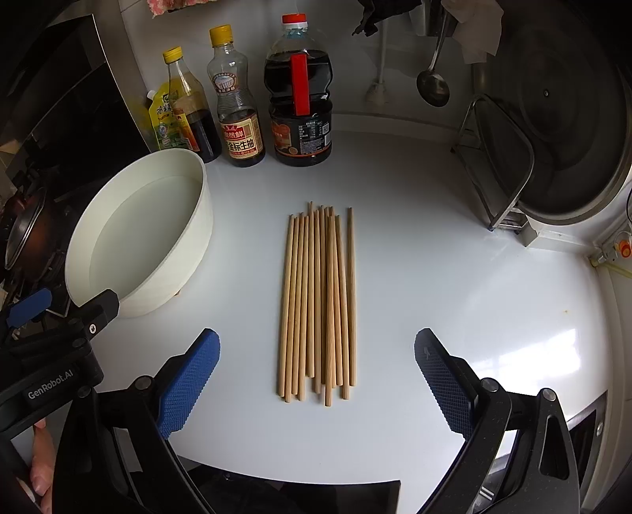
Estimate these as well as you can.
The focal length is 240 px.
What's the distance from my viewpoint to the spot at pixel (432, 193)?
About 36.1 centimeters
Is the spot at pixel (288, 329) less than 40 centimeters out from the lens? Write 1 for yes and 0 for no.
1
What's the z-distance of the spot at pixel (264, 375) from the camera?
About 24.6 centimeters
What depth would a depth sensor at the camera report for the spot at pixel (246, 100)?
About 29.3 centimeters
Depth to the spot at pixel (190, 84), please.
About 26.7 centimeters
How far off is the spot at pixel (288, 329) from the spot at pixel (264, 375)?
About 5.9 centimeters
Depth estimate for the spot at pixel (158, 96), please.
About 33.3 centimeters
distance from the spot at pixel (469, 386) to the spot at pixel (246, 100)?
About 40.8 centimeters
